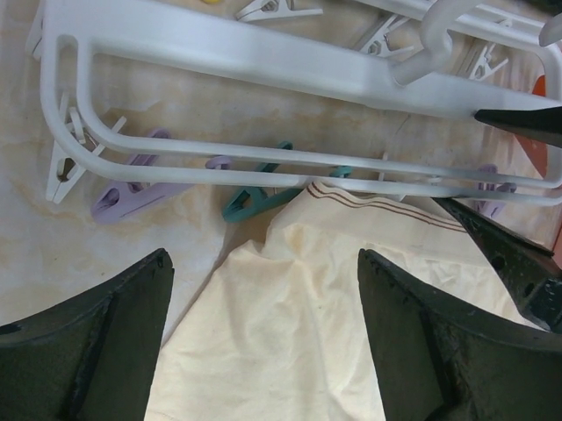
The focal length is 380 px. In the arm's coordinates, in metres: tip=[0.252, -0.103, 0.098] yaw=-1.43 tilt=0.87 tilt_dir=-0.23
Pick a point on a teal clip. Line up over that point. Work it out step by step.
Teal clip: pixel (235, 212)
Where the gripper would land: (207, 232)
Gap right in the image ≈ 0.014 m
Gap up in the image ≈ 0.012 m
Image right, in the arm's axes = (cos(yaw), sin(yaw)) = (cos(-1.43), sin(-1.43)) = (0.140, -0.990)
Image up, in the arm's axes = (-sin(yaw), cos(yaw)) = (0.990, 0.140)
Move = gap right * image right + gap up * image up = 0.014 * (0.140, -0.990) + 0.012 * (0.990, 0.140) = (0.014, -0.012) m
Target = tip + move = (0.252, -0.103) + (0.014, -0.012) = (0.266, -0.115) m
Distance to move = sqrt(0.014^2 + (-0.012)^2) = 0.018 m
Already lined up (within 0.02 m)? 0.018 < 0.02, so yes
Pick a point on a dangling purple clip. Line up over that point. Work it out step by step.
Dangling purple clip: pixel (127, 197)
Where the gripper would land: (207, 232)
Gap right in the image ≈ -0.046 m
Gap up in the image ≈ 0.023 m
Image right, in the arm's axes = (cos(yaw), sin(yaw)) = (cos(-1.43), sin(-1.43)) = (0.140, -0.990)
Image up, in the arm's axes = (-sin(yaw), cos(yaw)) = (0.990, 0.140)
Move = gap right * image right + gap up * image up = -0.046 * (0.140, -0.990) + 0.023 * (0.990, 0.140) = (0.016, 0.049) m
Target = tip + move = (0.252, -0.103) + (0.016, 0.049) = (0.268, -0.054) m
Distance to move = sqrt(0.016^2 + 0.049^2) = 0.052 m
Already lined up (within 0.02 m)? 0.052 >= 0.02, so no
